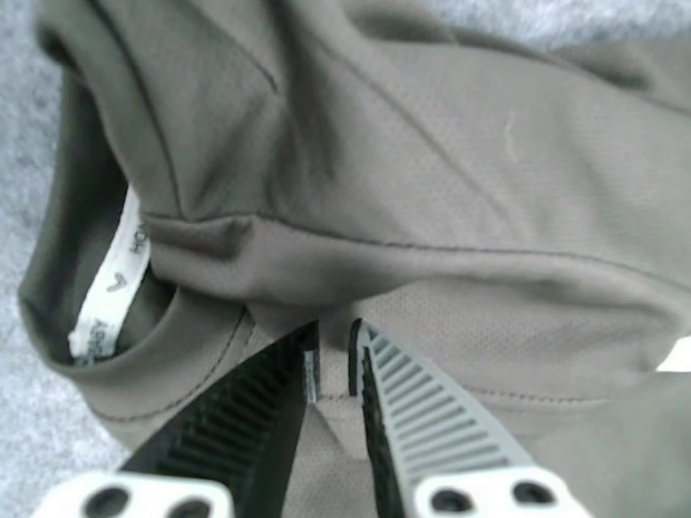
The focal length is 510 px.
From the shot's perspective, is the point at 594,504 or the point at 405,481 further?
the point at 594,504

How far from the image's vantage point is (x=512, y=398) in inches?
5.33

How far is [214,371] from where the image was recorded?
13.7 cm

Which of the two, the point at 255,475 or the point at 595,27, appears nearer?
the point at 255,475

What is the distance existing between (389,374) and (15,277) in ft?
0.339

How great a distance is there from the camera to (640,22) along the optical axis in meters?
0.124

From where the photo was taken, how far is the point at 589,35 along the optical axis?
12.5 cm

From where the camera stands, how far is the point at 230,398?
0.098 meters

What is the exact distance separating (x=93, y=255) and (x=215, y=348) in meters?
0.039

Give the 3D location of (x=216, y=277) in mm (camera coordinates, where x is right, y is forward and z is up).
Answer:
(-32, 124, -5)

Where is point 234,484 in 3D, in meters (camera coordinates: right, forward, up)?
(-0.018, 0.080, -0.036)

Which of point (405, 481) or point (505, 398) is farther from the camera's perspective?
point (505, 398)

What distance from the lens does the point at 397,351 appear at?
11.2 cm

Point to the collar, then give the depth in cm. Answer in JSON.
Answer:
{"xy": [195, 334], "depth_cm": 13.3}

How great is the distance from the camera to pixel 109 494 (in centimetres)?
7.2

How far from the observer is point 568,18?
12.3 cm

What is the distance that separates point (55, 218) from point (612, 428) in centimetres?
16.1

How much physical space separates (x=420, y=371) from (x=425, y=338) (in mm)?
27
